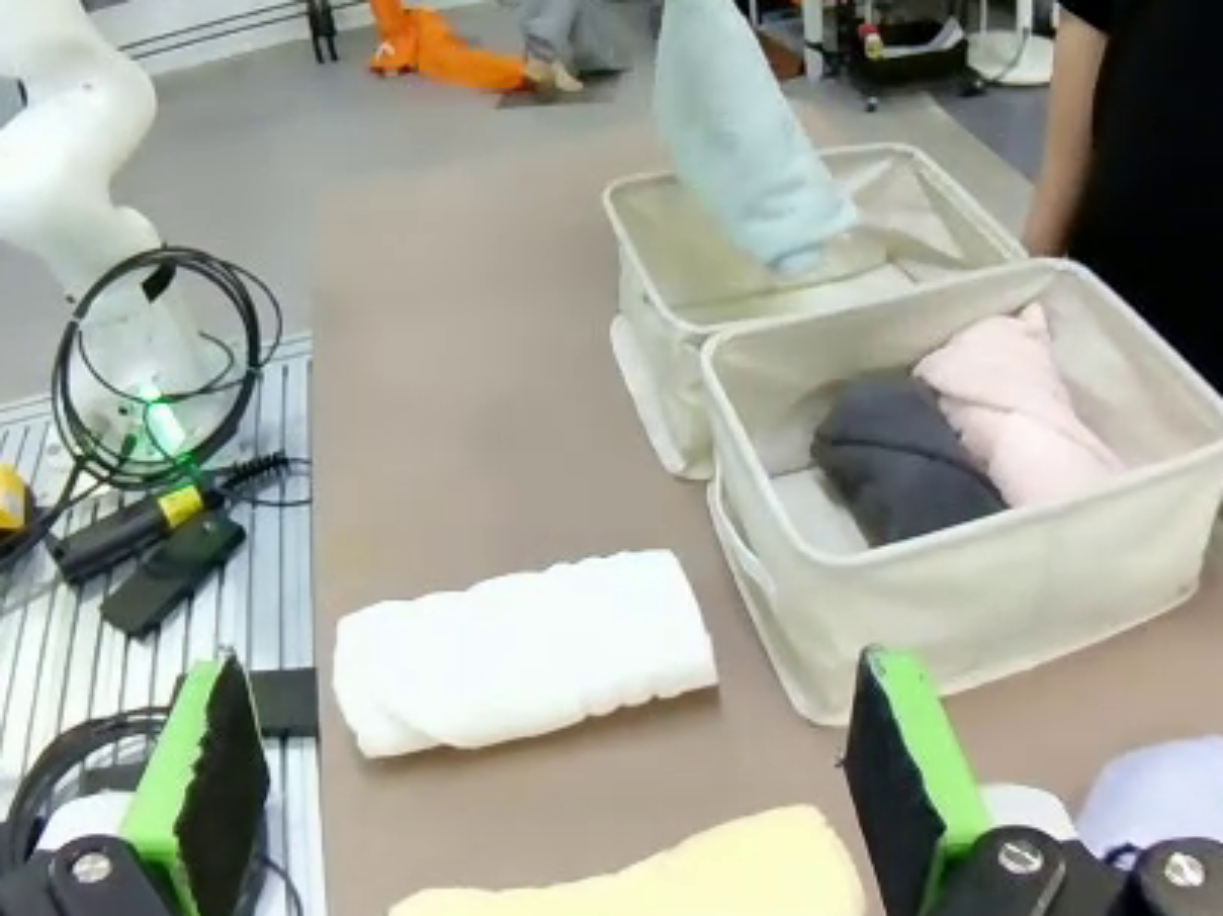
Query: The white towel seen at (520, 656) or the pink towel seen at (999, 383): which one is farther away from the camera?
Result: The pink towel is the more distant one.
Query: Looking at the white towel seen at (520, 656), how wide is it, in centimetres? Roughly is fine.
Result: Maybe 10 cm.
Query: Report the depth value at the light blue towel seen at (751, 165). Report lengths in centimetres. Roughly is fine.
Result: It's 71 cm away.
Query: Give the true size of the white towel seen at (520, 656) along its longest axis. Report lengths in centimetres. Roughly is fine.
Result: 21 cm end to end.
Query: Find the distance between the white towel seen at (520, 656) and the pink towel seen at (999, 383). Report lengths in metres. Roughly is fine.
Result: Close to 0.36 m.
